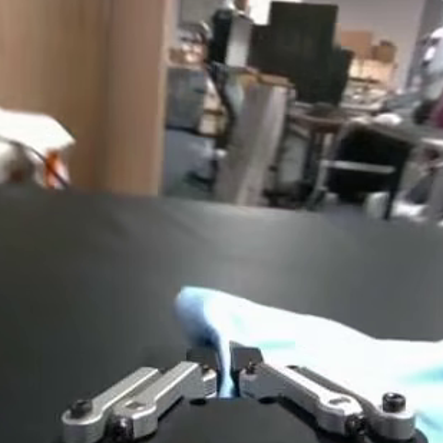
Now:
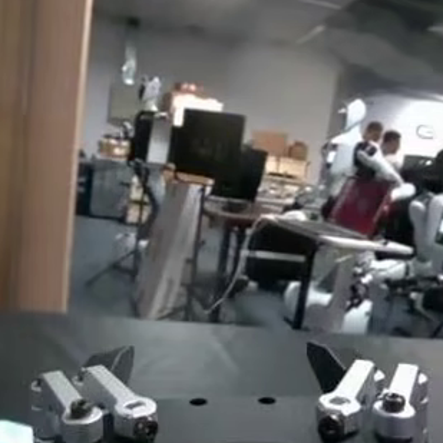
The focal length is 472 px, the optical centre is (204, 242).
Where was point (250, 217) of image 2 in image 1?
[337, 121]
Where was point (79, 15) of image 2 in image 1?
out of view
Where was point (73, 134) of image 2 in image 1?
[163, 28]
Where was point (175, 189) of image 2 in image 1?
[256, 94]
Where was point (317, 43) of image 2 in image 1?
out of view
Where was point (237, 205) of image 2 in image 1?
[323, 109]
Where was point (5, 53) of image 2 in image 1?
out of view
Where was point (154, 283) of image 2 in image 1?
[233, 191]
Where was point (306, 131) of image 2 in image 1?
[394, 29]
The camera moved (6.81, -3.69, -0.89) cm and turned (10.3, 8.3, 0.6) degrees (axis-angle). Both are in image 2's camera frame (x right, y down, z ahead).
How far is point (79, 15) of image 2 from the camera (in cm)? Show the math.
In image 1: out of view, so can't triangulate
Depth by eye ≈ 135.3 cm
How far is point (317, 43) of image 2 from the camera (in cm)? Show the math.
In image 1: out of view, so can't triangulate
Depth by eye ≈ 646.8 cm
